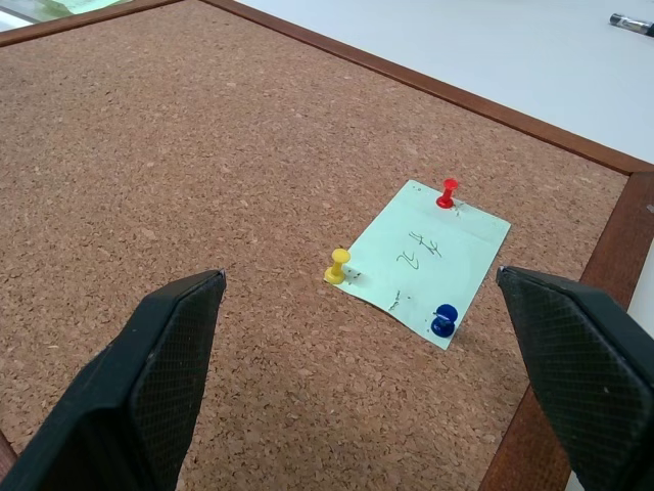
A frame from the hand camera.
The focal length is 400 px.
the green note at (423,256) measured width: 1.9 inches.
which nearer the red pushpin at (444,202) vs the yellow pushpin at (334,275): The yellow pushpin.
